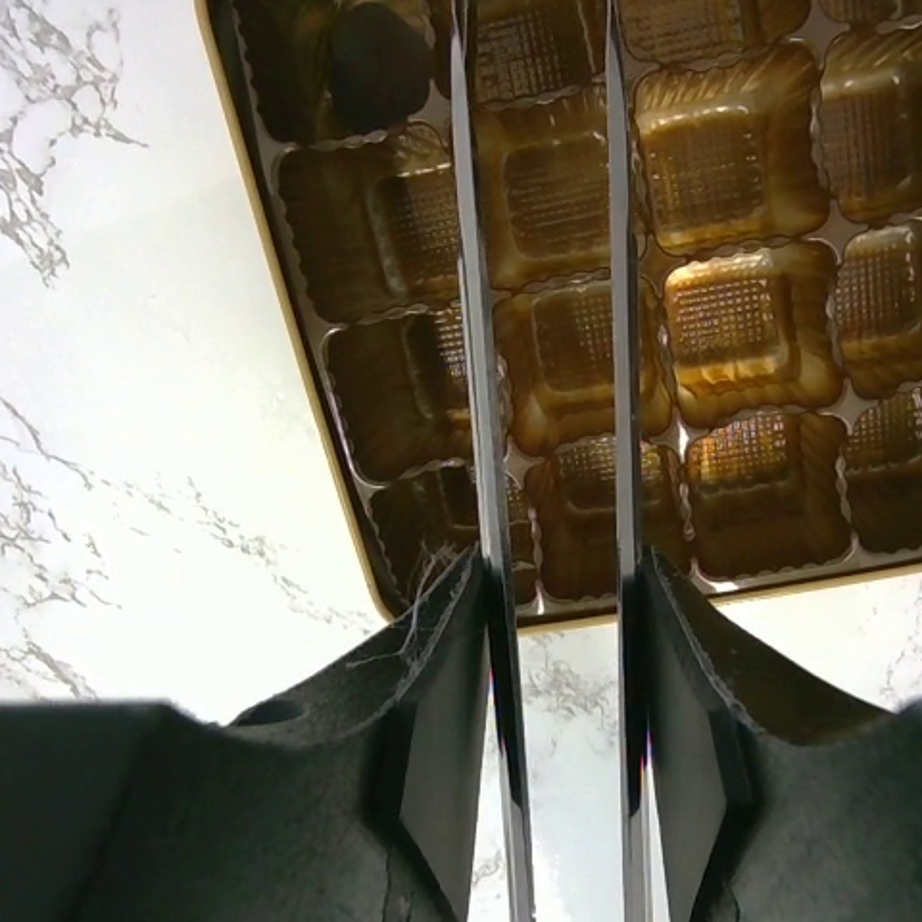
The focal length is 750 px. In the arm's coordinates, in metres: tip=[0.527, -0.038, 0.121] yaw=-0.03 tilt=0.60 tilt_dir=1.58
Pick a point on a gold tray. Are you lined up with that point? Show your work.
Gold tray: at (840, 181)
Spot straight below the gripper: (572, 478)
Gap right in the picture ≈ 0.065 m
Gap up in the picture ≈ 0.077 m
Picture right, in the arm's axes = (cos(yaw), sin(yaw)) = (cos(-0.03), sin(-0.03)) = (1.000, -0.030)
Picture up, in the arm's axes = (-sin(yaw), cos(yaw)) = (0.030, 1.000)
Move = gap right × picture right + gap up × picture up = 0.065 × (1.000, -0.030) + 0.077 × (0.030, 1.000) = (0.067, 0.075) m
Goal = tip + move = (0.527, -0.038) + (0.067, 0.075) = (0.594, 0.037) m
Length of the move = √(0.067² + 0.075²) = 0.101 m
Lined up (within 0.02 m)? 0.101 ≥ 0.02, so no
